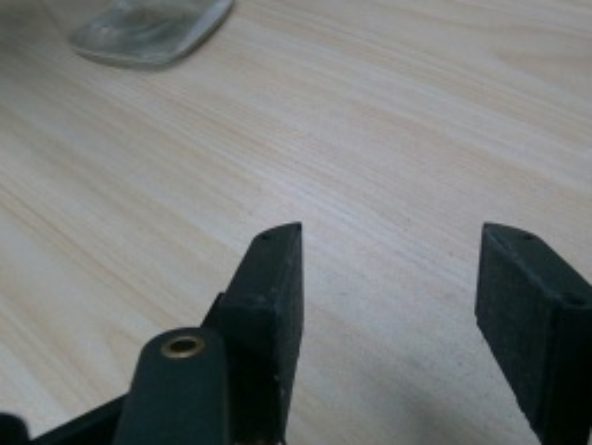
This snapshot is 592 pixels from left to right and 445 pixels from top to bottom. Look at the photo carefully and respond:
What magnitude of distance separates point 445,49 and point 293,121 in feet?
0.243

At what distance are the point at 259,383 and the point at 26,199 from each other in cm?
15.9

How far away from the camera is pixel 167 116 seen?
0.212m

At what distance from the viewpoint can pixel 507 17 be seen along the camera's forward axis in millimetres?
216

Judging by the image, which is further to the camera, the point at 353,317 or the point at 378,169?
the point at 378,169

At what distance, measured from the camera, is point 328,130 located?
19.2cm

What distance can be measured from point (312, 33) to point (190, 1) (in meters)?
0.072

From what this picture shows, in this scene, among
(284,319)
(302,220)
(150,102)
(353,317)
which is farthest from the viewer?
(150,102)

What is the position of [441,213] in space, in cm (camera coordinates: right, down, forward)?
(4.8, -0.3, 16.1)

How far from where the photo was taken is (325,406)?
132 mm

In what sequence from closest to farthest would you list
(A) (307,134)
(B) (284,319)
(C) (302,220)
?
(B) (284,319)
(C) (302,220)
(A) (307,134)

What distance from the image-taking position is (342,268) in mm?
156

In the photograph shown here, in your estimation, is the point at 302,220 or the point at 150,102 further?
the point at 150,102

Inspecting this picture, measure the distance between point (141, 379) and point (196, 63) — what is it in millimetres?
193

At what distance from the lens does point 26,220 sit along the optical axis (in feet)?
0.626

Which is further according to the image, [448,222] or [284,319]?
[448,222]

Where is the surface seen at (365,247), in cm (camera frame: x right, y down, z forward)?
(2.2, 0.8, 15.8)

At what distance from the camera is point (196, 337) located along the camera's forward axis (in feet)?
0.233

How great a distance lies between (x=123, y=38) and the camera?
250 mm

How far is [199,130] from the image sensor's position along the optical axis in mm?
204

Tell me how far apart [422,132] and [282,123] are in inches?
2.15

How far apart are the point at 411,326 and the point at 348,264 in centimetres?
2.8

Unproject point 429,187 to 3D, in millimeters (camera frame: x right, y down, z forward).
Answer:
(46, -12, 167)
